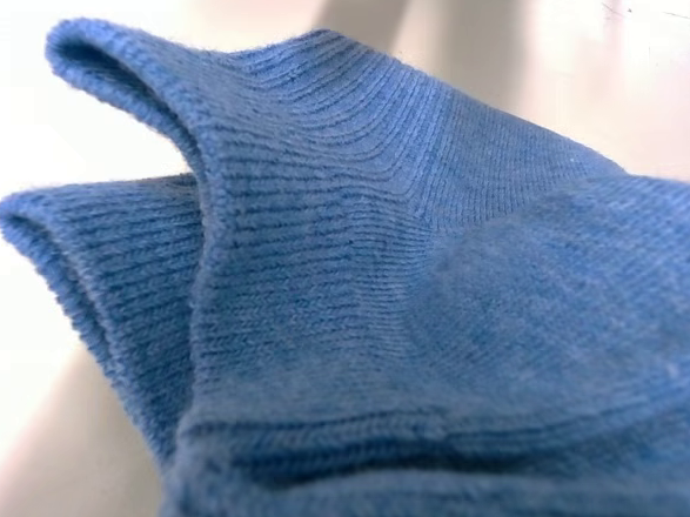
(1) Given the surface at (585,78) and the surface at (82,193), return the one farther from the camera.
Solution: surface at (585,78)
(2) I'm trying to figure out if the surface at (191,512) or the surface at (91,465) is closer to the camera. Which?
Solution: surface at (191,512)
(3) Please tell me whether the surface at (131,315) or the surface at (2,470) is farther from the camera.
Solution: surface at (2,470)
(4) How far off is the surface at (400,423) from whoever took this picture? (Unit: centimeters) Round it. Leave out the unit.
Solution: 6
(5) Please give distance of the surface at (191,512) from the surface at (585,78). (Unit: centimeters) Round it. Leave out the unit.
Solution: 21
